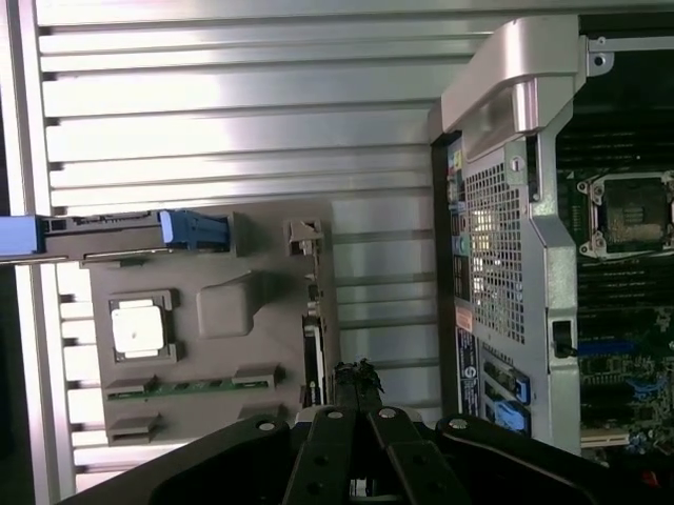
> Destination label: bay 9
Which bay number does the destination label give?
Bay 9
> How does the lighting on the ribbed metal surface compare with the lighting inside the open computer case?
The metal surface is bright with shiny reflections, while the inside of the case is dark.
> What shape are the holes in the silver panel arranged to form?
They form a regular grid, like a mesh.
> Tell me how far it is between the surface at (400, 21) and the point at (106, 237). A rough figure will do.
31 cm
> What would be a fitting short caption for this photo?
Robot gripper above a computer assembly workstation
